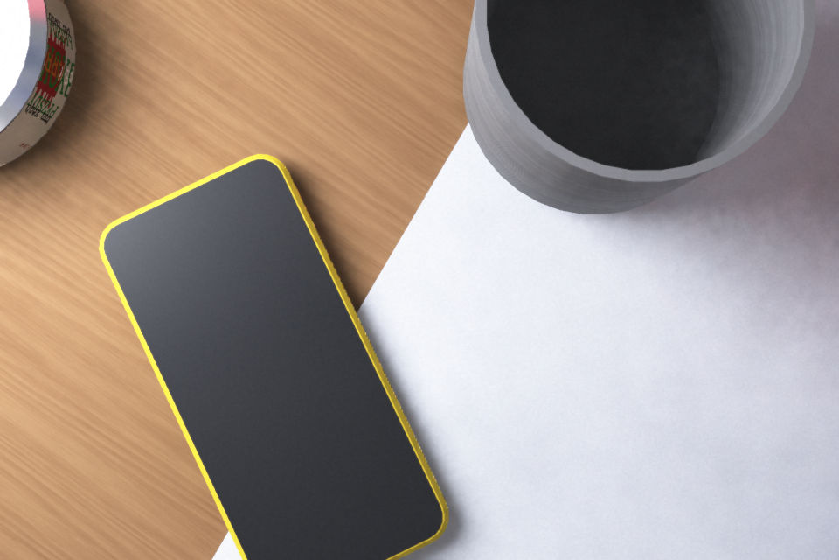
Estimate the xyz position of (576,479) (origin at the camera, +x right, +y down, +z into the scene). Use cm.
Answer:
(5.4, 6.8, 34.3)

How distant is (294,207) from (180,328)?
0.183 feet

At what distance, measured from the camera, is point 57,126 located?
1.149 feet

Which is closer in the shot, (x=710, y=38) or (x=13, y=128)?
(x=13, y=128)

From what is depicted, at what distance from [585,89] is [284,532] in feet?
0.59

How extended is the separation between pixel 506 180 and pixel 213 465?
0.14 metres

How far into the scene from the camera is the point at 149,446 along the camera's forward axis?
13.59 inches

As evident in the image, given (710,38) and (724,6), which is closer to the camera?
(724,6)

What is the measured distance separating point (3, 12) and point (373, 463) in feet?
0.61

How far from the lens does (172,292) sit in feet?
1.11

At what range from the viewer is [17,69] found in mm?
316

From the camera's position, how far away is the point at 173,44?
35.1 centimetres

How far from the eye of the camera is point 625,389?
34.4 centimetres

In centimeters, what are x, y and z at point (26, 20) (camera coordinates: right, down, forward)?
(-12.4, -8.2, 31.6)

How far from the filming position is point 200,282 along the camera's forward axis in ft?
1.11

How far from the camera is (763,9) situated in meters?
0.30

